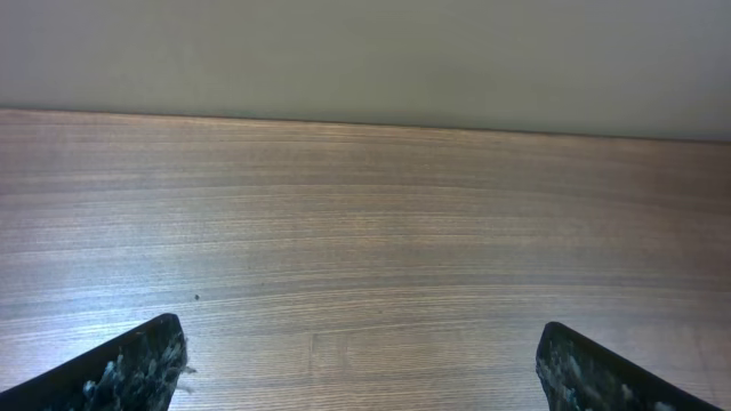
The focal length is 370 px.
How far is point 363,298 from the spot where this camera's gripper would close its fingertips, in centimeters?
34.3

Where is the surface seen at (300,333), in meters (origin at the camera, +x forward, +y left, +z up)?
(0.405, 0.072, -0.140)

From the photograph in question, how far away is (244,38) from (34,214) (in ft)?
1.03

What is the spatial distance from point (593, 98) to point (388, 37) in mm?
314

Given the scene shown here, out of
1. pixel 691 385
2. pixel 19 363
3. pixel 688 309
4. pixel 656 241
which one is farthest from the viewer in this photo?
pixel 656 241

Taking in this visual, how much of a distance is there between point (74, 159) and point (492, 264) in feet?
1.77

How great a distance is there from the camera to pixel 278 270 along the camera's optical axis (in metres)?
0.43

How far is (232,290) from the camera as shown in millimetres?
415

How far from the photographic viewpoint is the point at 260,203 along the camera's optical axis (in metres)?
0.46

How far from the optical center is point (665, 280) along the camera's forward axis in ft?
1.62

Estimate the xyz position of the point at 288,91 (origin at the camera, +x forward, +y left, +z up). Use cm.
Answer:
(48.0, 10.1, 14.9)

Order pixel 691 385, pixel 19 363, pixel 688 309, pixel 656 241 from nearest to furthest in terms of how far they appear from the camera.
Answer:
pixel 19 363 → pixel 691 385 → pixel 688 309 → pixel 656 241

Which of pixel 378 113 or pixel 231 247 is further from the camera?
pixel 378 113

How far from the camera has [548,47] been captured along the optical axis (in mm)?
432

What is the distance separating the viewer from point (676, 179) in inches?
22.49

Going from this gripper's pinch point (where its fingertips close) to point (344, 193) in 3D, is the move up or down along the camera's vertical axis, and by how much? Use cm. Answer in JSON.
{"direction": "up", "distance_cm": 5.1}

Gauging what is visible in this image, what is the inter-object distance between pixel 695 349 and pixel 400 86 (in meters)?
0.50

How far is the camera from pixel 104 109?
489mm

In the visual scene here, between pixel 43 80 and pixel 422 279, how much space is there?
513 mm

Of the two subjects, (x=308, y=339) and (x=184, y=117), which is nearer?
(x=308, y=339)

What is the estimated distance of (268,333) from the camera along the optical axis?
40.1cm

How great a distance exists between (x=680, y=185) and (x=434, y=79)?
1.414 ft

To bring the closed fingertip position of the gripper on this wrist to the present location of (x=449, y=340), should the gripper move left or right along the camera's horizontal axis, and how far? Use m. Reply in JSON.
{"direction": "right", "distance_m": 0.096}

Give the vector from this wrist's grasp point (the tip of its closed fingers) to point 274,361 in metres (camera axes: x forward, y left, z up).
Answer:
(0.295, 0.096, -0.130)

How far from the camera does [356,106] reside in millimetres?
512

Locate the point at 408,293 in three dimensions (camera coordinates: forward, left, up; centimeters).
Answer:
(43.9, -5.0, -10.4)

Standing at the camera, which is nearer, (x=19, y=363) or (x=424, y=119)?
(x=19, y=363)
